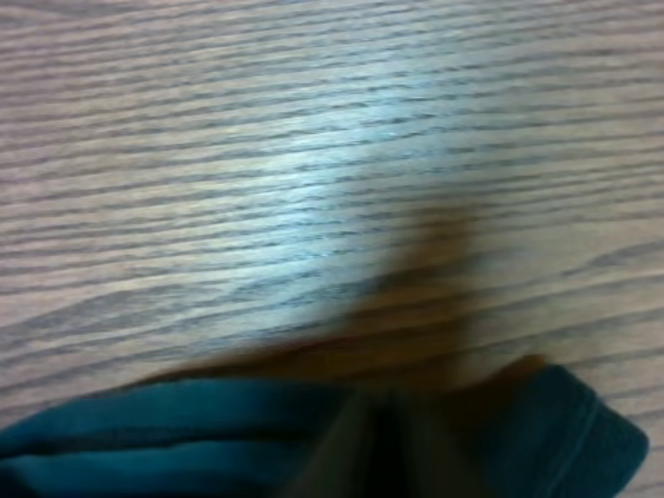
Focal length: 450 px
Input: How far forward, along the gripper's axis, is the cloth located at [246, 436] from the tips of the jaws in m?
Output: 0.027 m.
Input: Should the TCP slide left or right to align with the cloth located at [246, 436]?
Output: Left.
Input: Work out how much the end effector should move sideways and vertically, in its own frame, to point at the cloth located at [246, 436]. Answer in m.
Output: Left: 0.042 m; down: 0.037 m.
